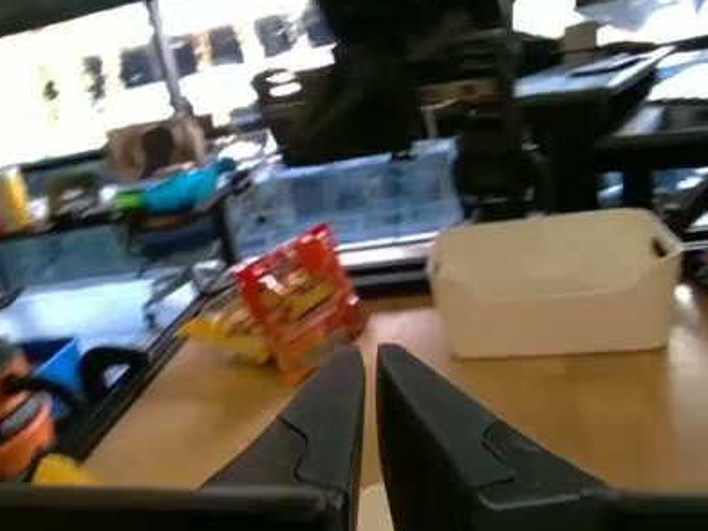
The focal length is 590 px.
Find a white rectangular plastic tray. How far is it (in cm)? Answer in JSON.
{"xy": [544, 302], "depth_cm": 46.5}
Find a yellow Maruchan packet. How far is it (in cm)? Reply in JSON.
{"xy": [226, 329], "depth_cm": 58.1}
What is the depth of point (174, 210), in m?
2.033
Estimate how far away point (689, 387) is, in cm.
41.1
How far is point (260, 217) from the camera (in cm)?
310.3
